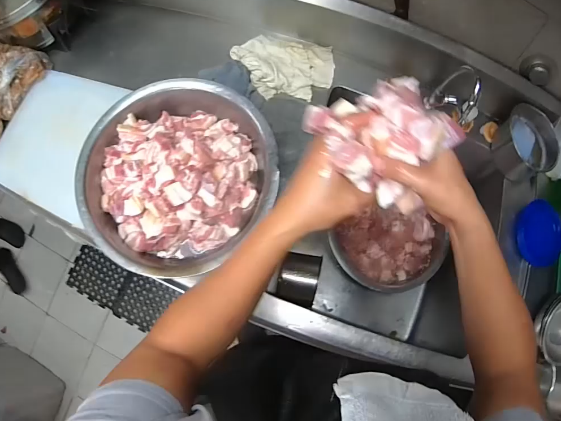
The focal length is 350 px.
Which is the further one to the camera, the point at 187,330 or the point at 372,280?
the point at 372,280

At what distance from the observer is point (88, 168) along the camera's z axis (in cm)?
60.1

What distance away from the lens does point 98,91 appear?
78.3 centimetres

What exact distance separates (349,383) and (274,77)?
68.9 centimetres

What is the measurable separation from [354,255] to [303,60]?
0.541 m

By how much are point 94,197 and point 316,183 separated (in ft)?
1.517

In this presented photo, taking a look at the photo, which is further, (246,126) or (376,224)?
(376,224)

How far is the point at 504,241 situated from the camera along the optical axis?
29.15 inches

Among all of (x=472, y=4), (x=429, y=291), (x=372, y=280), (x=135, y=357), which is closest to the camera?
(x=135, y=357)

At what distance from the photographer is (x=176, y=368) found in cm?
36.6

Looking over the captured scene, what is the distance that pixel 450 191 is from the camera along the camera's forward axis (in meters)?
0.326

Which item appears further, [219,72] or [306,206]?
[219,72]

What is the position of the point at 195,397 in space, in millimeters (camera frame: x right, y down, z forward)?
(-94, 235, 380)

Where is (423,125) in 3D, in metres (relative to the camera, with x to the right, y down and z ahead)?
(0.141, -0.077, 0.312)

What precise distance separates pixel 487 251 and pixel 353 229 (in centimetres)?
66.3

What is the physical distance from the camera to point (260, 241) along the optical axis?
0.374m

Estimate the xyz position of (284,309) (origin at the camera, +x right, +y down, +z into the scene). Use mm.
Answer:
(13, 194, 664)

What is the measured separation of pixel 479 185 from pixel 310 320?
1.996 ft

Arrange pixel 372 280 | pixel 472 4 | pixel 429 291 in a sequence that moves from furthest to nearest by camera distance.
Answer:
pixel 429 291
pixel 372 280
pixel 472 4

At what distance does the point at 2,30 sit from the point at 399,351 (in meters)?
1.276

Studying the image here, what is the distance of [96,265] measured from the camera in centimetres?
148.5

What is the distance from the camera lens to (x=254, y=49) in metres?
0.813

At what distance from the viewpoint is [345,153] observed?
33.8cm
